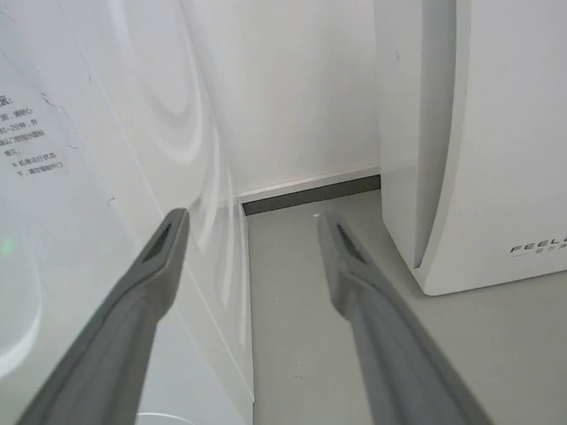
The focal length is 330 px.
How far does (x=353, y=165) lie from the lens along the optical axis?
79.9 cm

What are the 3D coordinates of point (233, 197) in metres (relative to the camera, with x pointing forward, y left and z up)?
(0.685, 0.108, 0.032)

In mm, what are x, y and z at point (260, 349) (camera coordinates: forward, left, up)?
(563, 40, -235)

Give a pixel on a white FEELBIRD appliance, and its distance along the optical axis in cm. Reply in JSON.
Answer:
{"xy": [521, 130], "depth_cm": 37.8}

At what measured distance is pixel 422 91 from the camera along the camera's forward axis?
393mm

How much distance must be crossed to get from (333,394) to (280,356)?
0.100m

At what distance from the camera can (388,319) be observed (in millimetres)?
76

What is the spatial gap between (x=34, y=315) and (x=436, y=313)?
0.567m

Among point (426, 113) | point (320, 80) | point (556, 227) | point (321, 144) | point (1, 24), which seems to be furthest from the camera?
point (321, 144)

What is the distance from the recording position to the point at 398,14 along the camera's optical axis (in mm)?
391

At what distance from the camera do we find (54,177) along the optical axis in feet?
0.588

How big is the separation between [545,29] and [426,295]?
42.7 cm

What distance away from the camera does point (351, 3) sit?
60.3cm

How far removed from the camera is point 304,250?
73.4 centimetres

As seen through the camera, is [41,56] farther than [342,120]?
No

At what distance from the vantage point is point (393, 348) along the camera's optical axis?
0.071 m

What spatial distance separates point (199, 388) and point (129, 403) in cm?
32.6

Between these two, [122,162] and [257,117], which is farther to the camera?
[257,117]
